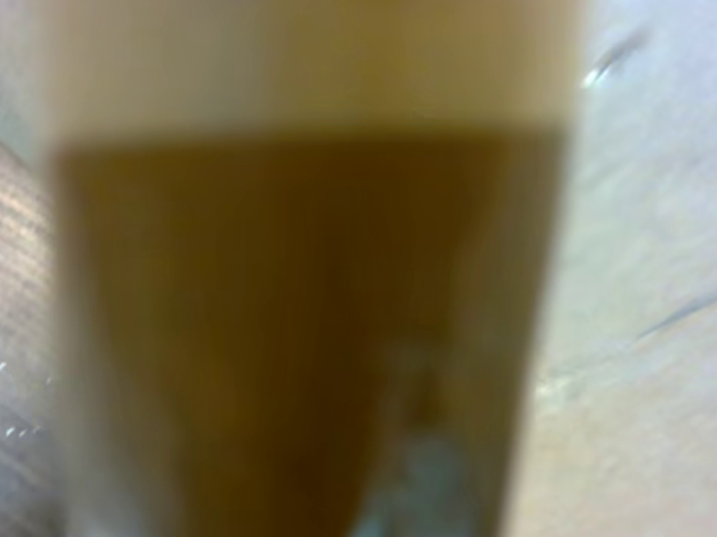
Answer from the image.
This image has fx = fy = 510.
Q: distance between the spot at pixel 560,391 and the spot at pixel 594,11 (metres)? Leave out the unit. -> 0.163
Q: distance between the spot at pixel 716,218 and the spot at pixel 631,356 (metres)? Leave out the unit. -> 0.069
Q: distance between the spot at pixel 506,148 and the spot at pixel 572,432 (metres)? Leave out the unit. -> 0.147
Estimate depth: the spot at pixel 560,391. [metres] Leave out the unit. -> 0.248
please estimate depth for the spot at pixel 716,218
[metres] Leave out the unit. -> 0.188
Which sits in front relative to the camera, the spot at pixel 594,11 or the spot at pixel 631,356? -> spot at pixel 594,11
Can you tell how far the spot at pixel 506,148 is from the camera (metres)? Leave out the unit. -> 0.202
